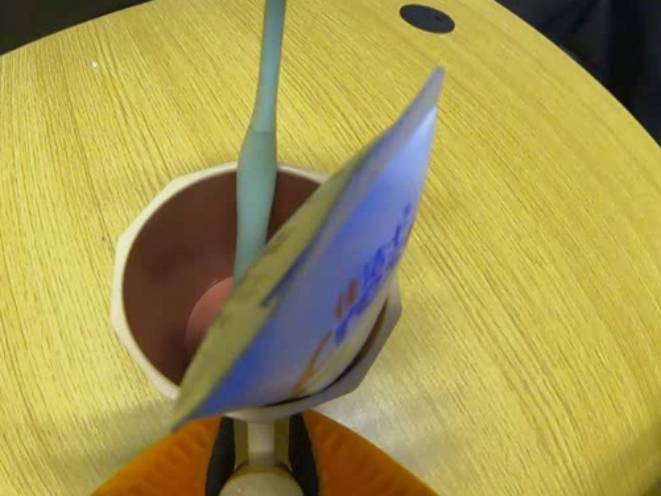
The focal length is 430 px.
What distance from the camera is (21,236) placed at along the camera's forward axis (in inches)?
7.83

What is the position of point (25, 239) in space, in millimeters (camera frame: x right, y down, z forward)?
(-176, -5, 199)

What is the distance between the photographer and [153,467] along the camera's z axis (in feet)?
0.28

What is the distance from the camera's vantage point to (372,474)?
9.1cm

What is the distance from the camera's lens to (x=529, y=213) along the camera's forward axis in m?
0.26

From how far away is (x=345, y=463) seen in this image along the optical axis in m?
0.10

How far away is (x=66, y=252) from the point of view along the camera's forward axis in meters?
0.20

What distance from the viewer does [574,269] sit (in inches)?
9.74

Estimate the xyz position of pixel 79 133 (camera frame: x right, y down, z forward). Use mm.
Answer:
(-161, -86, 230)

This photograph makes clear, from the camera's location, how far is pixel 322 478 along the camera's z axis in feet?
0.29

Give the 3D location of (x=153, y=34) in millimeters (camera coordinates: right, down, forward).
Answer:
(-132, -192, 271)

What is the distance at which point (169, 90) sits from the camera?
0.25 meters
